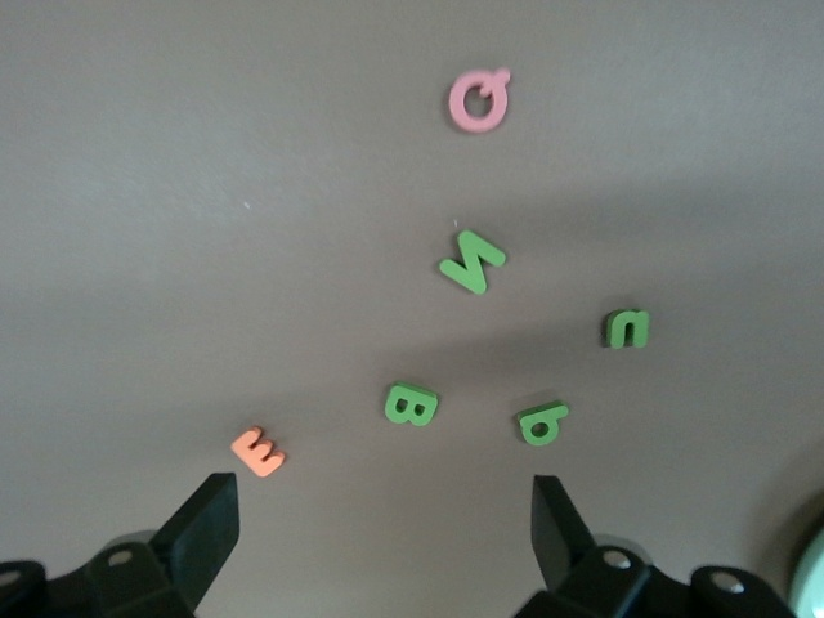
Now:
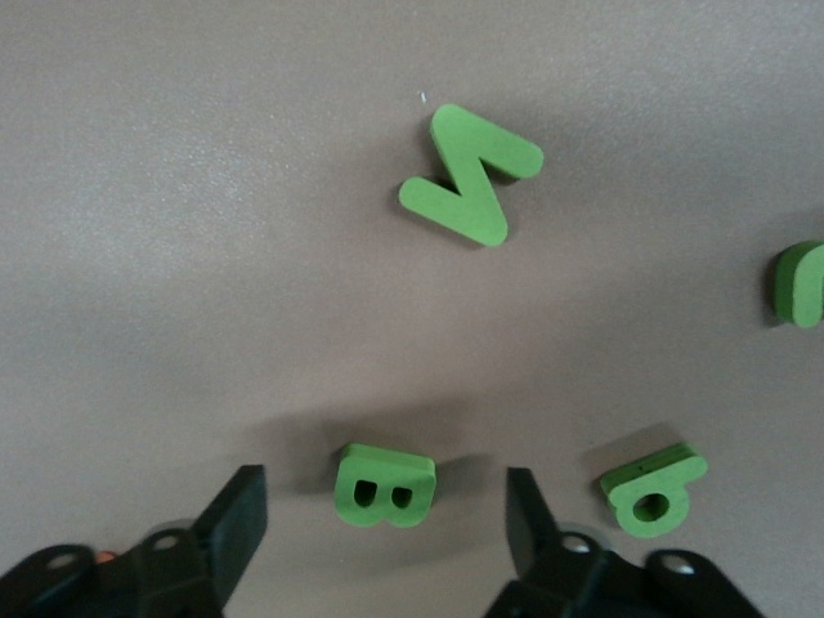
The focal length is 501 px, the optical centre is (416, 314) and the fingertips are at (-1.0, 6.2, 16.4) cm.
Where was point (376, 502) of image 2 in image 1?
[406, 410]
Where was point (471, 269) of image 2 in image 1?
[467, 302]
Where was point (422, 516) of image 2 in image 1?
[428, 421]
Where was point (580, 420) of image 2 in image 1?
[510, 383]
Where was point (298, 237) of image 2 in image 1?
[388, 277]
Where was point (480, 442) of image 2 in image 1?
[461, 387]
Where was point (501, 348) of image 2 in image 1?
[476, 341]
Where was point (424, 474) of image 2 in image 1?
[432, 399]
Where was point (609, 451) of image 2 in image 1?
[523, 400]
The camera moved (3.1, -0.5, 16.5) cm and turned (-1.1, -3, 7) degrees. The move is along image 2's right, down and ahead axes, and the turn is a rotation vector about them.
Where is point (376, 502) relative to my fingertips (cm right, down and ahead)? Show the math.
In image 1: (406, 410)
Lens distortion: small
Without the rotation = (406, 410) rotated by (1.1, 3, -7) degrees = (443, 399)
Shift in y = 399 − 502 = -103 px
Pixels from centre = 399 − 314 = 85 px
Depth = (focal length × move down − pixels from centre × move ahead) ÷ shift = (501 × (-0.5) − 85 × 16.5) ÷ (-103) = (-250.5 − 1402.5) ÷ (-103) = -1653 ÷ (-103) = 16.0 cm
Right of the camera = (x − centre x) × depth ÷ focal length = (376 − 416) × 16.0 ÷ 501 = -1.3 cm
Down from the camera = (y − centre y) × depth ÷ focal length = (502 − 314) × 16.0 ÷ 501 = 6.0 cm
Offset = (right, down, depth) − fingertips = (-1.3, 6.0, 16.0) − (-1.0, 6.2, 16.4) = (-0.3, -0.2, -0.4) cm
Between the fingers? yes
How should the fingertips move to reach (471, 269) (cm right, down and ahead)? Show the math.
In image 1: (467, 302)
Lens distortion: small
Without the rotation = (467, 302) rotated by (1.1, 3, -7) degrees = (491, 284)
Shift in x = 491 − 471 = 20 px
Pixels from centre = 491 − 416 = 75 px
Depth = (focal length × move right − pixels from centre × move ahead) ÷ shift = (501 × 3.1 − 75 × 16.5) ÷ 20 = (1553.1 − 1237.5) ÷ 20 = 315.6 ÷ 20 = 15.8 cm
Right of the camera = (x − centre x) × depth ÷ focal length = (471 − 416) × 15.8 ÷ 501 = 1.7 cm
Down from the camera = (y − centre y) × depth ÷ focal length = (269 − 314) × 15.8 ÷ 501 = -1.4 cm
Offset = (right, down, depth) − fingertips = (1.7, -1.4, 15.8) − (-1.0, 6.2, 16.4) = (2.7, -7.6, -0.6) cm
Between the fingers? no
